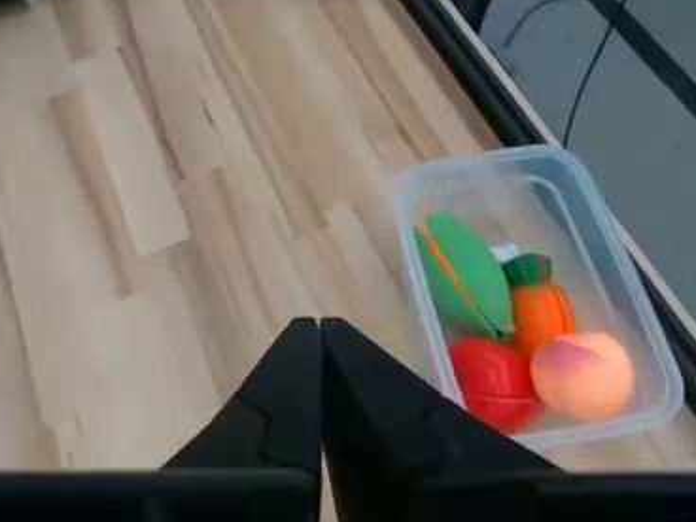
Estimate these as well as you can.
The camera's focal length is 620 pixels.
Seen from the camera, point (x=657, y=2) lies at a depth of 174.1 cm.
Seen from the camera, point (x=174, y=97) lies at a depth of 50.2 cm.
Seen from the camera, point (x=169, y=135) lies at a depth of 48.6 cm.
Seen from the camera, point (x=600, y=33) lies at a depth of 168.1 cm.
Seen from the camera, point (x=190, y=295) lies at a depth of 43.0 cm.
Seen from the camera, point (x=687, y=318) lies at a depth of 45.5 cm.
